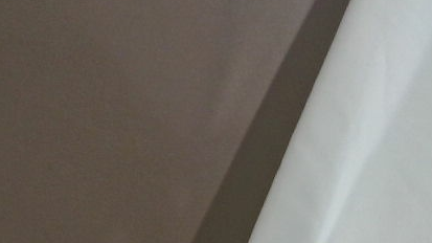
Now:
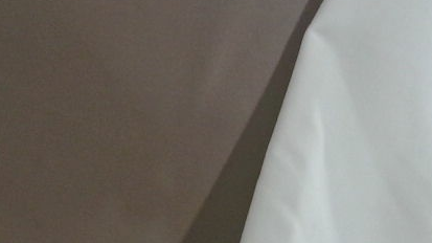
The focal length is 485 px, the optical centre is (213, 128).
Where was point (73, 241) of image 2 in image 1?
out of view
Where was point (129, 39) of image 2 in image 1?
[141, 41]
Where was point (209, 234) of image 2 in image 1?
out of view
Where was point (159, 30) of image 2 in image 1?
[173, 33]
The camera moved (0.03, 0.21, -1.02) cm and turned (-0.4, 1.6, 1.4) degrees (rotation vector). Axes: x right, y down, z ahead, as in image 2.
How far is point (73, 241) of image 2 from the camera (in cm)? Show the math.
In image 1: out of view, so can't triangulate
Estimated depth ≈ 18.5 cm
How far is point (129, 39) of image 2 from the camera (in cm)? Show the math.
In image 1: (141, 41)
Lens distortion: small
With the camera's turn undone = (141, 41) rotated by (0.4, -1.6, -1.4) degrees = (125, 39)
Disparity in x = 125 - 129 = -4 px, too small to triangulate
Estimated depth ≈ 18.6 cm
